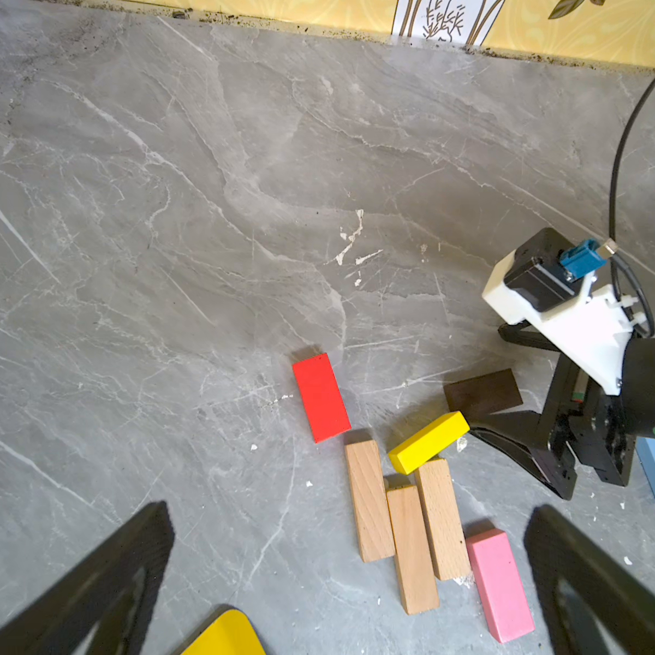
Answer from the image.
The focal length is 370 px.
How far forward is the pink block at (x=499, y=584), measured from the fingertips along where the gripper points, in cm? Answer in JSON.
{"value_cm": 9}
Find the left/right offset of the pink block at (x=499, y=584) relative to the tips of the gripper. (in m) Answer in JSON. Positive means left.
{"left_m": -0.11}
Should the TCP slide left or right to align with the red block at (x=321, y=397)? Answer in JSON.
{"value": "left"}
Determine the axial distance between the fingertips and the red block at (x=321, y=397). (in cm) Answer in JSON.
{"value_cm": 17}
